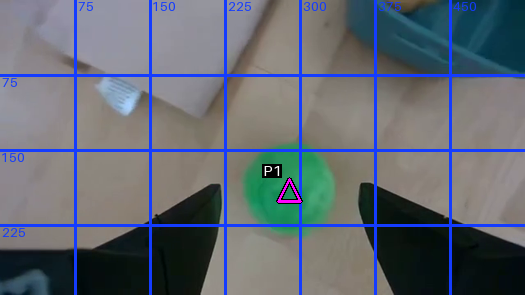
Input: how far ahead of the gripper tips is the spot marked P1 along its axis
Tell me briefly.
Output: 0.9 centimeters.
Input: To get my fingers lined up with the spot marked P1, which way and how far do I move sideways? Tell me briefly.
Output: Maybe 0.1 centimeters right.
